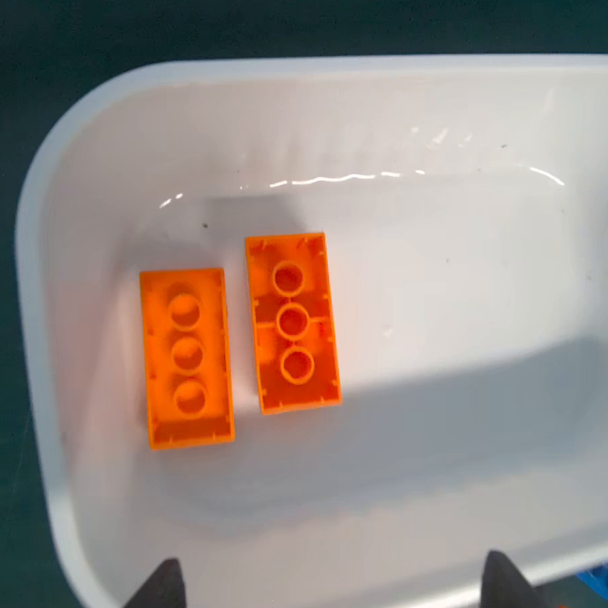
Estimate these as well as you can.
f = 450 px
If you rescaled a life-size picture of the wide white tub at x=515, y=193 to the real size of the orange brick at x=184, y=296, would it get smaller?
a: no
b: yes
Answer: b
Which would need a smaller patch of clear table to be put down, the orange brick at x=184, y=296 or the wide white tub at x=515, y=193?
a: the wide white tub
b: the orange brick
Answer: b
